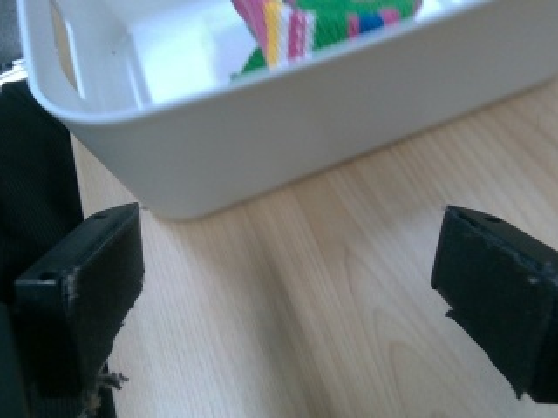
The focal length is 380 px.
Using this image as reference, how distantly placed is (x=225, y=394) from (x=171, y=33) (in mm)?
245

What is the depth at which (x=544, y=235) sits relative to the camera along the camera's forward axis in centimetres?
18.8

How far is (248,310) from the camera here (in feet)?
0.591

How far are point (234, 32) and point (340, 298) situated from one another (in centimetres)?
20.1

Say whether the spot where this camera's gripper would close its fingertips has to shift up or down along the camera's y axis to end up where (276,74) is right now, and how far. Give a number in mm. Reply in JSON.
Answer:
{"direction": "up", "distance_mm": 52}

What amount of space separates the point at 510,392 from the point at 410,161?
0.115 m

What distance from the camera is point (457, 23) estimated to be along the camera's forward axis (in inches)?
5.62

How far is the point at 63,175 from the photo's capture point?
270 mm

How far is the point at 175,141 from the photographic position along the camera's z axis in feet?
0.454

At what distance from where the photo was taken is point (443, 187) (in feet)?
0.666

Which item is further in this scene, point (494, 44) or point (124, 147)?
point (494, 44)

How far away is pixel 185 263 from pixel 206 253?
1.2cm

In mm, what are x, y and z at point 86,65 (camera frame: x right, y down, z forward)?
(-112, -84, 212)

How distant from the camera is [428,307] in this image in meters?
0.176

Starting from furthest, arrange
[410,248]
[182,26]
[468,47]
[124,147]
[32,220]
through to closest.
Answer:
[182,26] → [32,220] → [410,248] → [468,47] → [124,147]

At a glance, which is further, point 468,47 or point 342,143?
point 342,143

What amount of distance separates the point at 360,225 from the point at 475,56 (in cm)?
9.0

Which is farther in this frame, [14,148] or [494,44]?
[14,148]

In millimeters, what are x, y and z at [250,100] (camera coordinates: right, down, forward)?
(-10, -39, 134)

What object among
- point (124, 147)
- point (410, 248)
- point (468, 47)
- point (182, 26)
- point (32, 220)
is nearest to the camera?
point (124, 147)

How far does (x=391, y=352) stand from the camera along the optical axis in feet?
0.552

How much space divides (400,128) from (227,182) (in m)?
0.096

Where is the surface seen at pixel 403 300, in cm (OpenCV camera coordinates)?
(5.7, 4.2, 17.8)

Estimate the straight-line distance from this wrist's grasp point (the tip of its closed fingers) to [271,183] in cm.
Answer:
9.0

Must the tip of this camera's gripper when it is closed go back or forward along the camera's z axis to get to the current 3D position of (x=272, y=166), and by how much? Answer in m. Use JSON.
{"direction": "forward", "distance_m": 0.072}

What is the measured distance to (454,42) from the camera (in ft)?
0.499

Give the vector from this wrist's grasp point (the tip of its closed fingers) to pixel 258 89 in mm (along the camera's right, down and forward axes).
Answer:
(-7, -48, 18)
